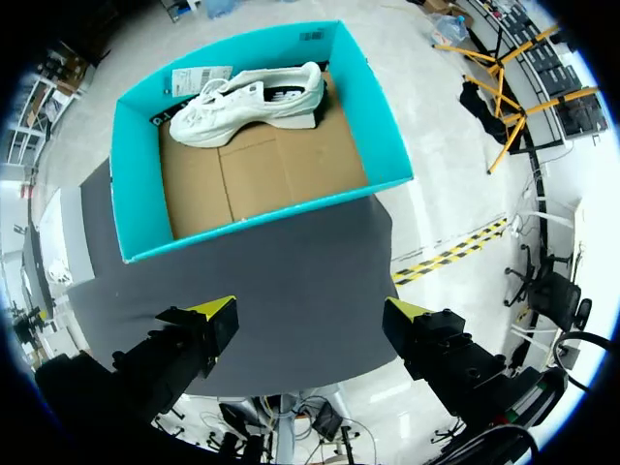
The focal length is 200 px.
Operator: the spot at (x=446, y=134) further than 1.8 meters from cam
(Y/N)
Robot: N
